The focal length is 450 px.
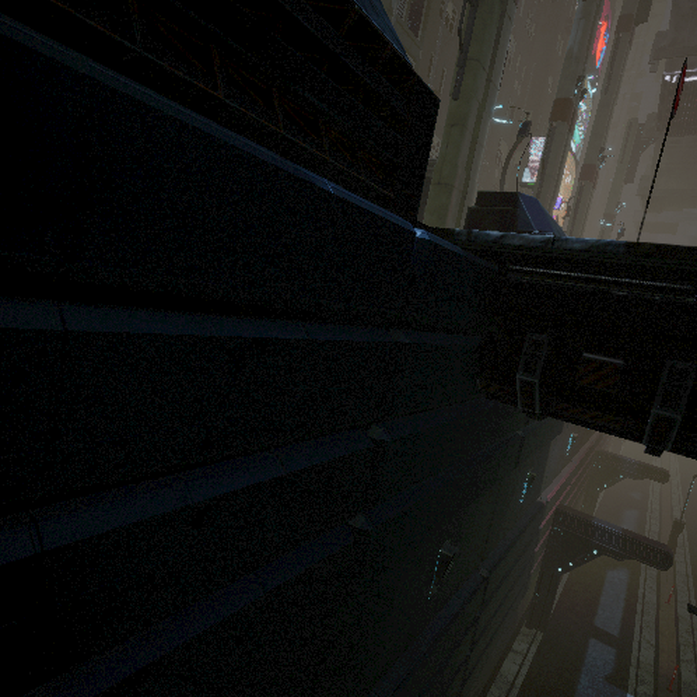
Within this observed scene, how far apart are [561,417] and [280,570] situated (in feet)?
13.4

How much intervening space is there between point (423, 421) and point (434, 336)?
0.98 metres

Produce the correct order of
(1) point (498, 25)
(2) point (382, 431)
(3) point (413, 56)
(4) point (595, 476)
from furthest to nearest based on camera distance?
(4) point (595, 476)
(3) point (413, 56)
(1) point (498, 25)
(2) point (382, 431)

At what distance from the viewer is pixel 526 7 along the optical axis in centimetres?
3207

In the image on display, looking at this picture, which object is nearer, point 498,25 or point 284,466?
point 284,466

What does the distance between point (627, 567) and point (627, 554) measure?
34.4 feet

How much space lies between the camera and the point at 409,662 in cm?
680

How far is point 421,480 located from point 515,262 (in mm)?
3372

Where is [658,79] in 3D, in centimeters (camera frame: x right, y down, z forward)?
(4511, -3912, 6658)

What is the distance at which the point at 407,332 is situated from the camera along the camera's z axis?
4267 millimetres

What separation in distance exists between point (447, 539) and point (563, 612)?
1563 cm

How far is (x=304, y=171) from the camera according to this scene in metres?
2.69

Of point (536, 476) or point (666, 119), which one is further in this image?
point (666, 119)

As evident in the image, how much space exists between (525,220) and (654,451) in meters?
6.17

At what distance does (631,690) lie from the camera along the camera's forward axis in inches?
594

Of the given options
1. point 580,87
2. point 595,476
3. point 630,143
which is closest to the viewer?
point 580,87

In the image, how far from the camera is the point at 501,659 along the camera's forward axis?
15.3 meters

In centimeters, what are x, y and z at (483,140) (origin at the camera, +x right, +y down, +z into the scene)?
(444, -682, 1492)

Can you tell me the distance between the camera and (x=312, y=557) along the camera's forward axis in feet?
12.1

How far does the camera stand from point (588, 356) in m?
4.96

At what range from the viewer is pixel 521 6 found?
31.3 metres

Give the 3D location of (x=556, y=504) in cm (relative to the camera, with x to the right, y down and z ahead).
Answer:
(780, 590, 1692)

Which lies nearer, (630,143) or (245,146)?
(245,146)
